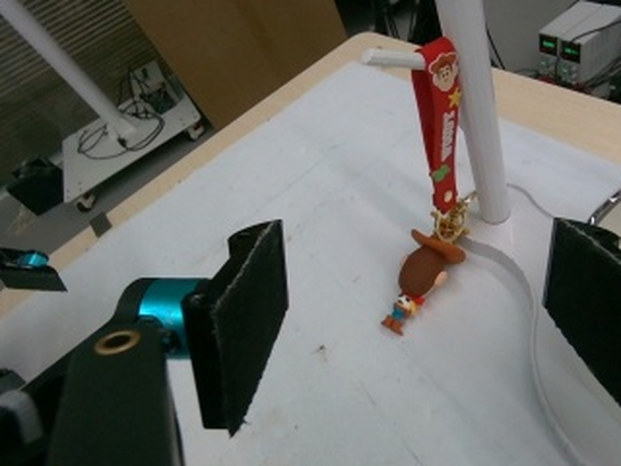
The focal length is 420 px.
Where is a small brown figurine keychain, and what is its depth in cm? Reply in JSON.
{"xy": [437, 255], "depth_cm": 27.8}
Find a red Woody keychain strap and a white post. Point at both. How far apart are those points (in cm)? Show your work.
Red Woody keychain strap: pixel (437, 88), depth ≈ 20.2 cm
White post: pixel (68, 70), depth ≈ 172.1 cm
Gap in the image plane ≈ 141.1 cm
Depth gap = 172.1 − 20.2 = 151.9 cm
Distance = √(gap in the image plane² + depth gap²) = √(141.1² + 151.9²) = 207.3 cm
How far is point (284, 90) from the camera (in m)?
0.580
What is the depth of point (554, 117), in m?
0.378
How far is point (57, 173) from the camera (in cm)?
193.4
